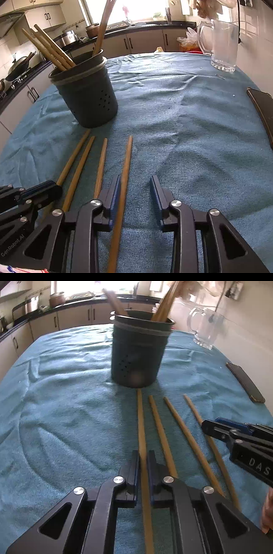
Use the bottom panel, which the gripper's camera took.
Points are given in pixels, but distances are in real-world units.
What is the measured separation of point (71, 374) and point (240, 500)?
318mm

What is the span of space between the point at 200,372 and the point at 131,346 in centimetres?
18.8

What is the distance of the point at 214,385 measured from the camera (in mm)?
226

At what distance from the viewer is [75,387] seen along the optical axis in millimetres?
177

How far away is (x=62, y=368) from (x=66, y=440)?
0.152m

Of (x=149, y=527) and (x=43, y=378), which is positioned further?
(x=43, y=378)

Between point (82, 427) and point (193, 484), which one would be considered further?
point (82, 427)

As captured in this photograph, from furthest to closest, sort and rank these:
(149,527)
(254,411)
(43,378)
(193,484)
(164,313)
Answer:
(254,411) > (43,378) > (164,313) > (193,484) > (149,527)

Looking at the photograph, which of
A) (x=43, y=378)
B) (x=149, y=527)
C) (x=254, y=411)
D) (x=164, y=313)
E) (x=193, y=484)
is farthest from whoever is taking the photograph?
(x=254, y=411)

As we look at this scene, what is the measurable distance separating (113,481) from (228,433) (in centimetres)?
11.9

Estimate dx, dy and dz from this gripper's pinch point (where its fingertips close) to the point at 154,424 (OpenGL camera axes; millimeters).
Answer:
(15, 29, -25)

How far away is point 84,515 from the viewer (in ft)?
0.163

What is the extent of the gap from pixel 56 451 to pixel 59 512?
0.300ft

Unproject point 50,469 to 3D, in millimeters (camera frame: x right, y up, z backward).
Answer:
(-93, -54, -107)

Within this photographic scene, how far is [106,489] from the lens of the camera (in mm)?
64

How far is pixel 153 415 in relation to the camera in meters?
0.163

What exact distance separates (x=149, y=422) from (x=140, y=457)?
1.83 inches

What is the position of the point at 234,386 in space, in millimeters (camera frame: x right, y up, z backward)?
(242, 78, -245)

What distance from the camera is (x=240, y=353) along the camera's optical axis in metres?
0.375

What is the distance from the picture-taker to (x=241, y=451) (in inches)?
2.63

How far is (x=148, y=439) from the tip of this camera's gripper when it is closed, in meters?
0.020

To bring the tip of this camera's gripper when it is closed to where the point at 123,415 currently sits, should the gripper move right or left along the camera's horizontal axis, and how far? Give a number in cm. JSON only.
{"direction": "left", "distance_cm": 2.2}

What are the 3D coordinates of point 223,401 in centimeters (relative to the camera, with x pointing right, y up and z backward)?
(16.3, 3.1, -20.1)

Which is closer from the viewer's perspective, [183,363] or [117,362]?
[117,362]

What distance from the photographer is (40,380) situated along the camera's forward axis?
180 mm

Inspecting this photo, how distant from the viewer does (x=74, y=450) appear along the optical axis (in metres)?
0.125

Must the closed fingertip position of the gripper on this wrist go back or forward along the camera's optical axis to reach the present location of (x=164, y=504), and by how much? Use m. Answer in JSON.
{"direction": "back", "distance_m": 0.067}
